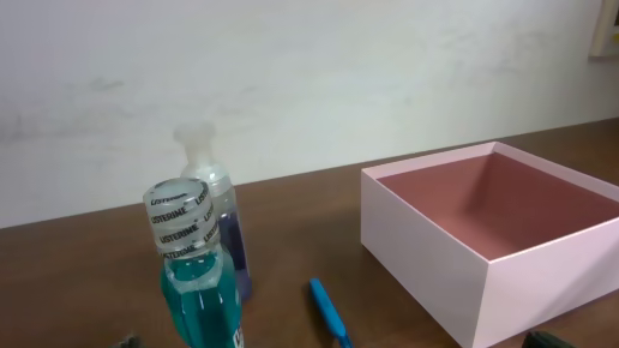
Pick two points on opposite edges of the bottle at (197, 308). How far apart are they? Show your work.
Physical size ≈ 3.3 cm
Edge pixels: (172, 314), (239, 300)
Size in pixels = √((239 - 172)² + (314 - 300)²) = 68 px
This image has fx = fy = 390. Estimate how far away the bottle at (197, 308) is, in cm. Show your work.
Distance from the camera = focal length × physical size / size in pixels = 390 × 3.3 / 68 = 18.9 cm
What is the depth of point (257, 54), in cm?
55.3
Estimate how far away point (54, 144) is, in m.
0.513
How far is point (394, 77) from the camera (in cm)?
64.4
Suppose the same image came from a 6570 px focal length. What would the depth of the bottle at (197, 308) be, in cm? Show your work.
Distance from the camera = focal length × physical size / size in pixels = 6570 × 3.3 / 68 = 318.8 cm
